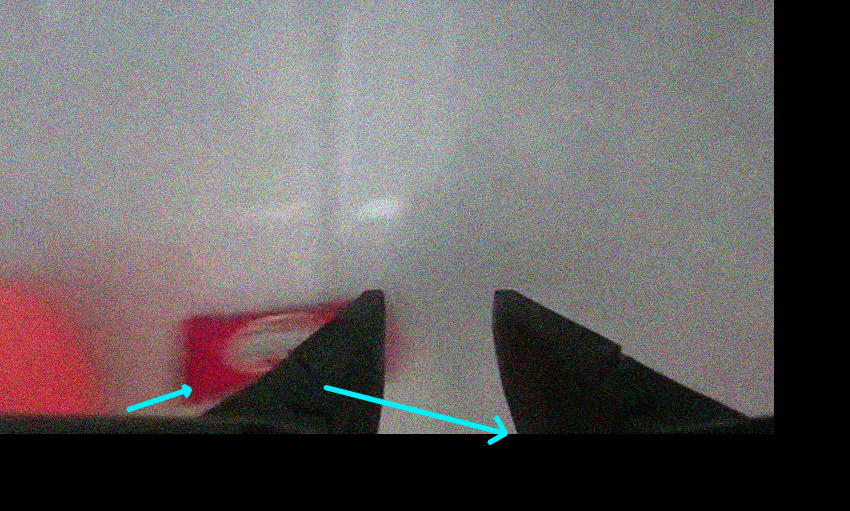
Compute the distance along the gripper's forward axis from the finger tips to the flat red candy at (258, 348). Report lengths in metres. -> around 0.076 m
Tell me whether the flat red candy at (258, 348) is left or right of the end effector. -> left
